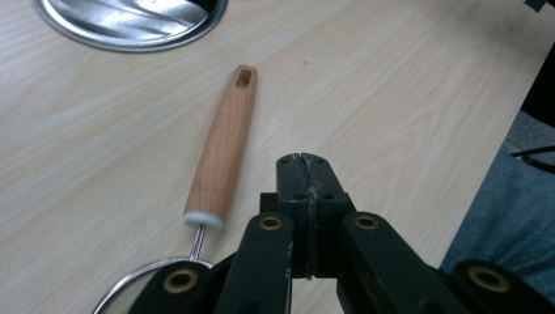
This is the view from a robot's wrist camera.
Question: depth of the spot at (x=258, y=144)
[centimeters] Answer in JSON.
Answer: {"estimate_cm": 19.6}

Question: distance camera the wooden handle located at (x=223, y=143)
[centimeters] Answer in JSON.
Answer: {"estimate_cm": 17.4}

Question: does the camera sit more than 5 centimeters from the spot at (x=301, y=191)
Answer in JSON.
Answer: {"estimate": true}

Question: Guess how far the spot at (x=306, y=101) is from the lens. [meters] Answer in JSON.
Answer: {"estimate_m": 0.222}

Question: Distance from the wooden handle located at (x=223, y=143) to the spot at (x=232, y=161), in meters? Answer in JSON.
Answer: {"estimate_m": 0.013}

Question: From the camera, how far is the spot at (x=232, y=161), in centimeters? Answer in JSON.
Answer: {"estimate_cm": 17.1}

